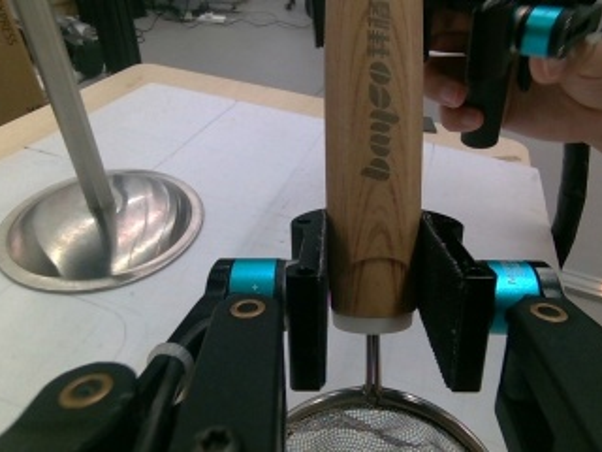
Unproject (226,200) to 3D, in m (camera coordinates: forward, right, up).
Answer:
(0.372, -0.065, 0.023)

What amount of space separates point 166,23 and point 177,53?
656 millimetres

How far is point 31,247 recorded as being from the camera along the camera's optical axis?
0.309 meters

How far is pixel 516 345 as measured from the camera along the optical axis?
0.065m

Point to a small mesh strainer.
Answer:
[377,426]

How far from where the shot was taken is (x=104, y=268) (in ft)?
0.977

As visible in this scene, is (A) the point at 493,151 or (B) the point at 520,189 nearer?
(B) the point at 520,189

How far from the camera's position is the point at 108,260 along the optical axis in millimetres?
303

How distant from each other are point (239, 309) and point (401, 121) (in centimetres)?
5.1

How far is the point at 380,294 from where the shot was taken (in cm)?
8.7

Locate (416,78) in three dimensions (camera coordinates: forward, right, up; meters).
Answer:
(0.088, 0.026, 0.032)

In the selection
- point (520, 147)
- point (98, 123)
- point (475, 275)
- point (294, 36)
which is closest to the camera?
point (475, 275)

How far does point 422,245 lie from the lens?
0.284 ft

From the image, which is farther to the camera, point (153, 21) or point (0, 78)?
point (153, 21)

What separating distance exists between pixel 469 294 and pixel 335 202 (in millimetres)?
33

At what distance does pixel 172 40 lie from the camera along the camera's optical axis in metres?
2.725

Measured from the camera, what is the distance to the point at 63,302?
28.0 centimetres

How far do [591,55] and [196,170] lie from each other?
1.082 ft
